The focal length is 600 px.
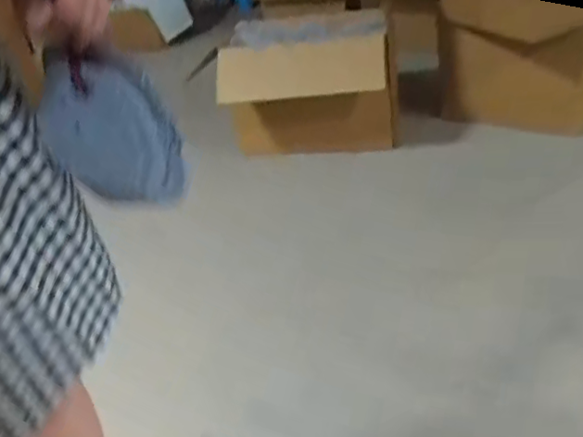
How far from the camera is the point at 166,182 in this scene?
570 mm

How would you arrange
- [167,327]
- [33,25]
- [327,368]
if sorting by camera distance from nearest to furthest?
[33,25] → [167,327] → [327,368]

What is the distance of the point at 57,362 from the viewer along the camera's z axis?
0.597m

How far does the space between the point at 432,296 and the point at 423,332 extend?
0.482 ft

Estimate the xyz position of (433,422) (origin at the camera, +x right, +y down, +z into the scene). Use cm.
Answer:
(26.8, 38.6, 111.7)

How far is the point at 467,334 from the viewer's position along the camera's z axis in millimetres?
1516

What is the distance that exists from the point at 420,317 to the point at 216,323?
1.654 feet

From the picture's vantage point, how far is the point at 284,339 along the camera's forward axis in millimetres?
1584

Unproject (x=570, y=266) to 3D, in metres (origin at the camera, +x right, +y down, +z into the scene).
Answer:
(0.651, 0.111, 1.371)

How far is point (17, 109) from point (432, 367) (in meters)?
1.339

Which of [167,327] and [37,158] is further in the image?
[167,327]

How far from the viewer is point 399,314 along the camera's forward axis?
4.822 feet

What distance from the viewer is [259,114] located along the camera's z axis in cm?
202.6

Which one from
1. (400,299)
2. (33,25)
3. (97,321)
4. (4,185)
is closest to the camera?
(33,25)

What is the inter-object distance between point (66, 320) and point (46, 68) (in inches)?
9.50

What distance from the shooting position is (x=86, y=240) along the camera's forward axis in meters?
0.638

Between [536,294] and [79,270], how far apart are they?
1.193 metres

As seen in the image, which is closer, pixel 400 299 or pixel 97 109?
pixel 97 109

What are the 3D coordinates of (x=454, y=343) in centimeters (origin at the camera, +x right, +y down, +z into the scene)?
(42.6, 32.8, 154.1)

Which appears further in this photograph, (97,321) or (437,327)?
(437,327)

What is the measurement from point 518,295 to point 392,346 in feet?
1.144

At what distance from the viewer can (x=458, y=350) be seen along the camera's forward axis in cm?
156.2

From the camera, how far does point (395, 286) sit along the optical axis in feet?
4.564
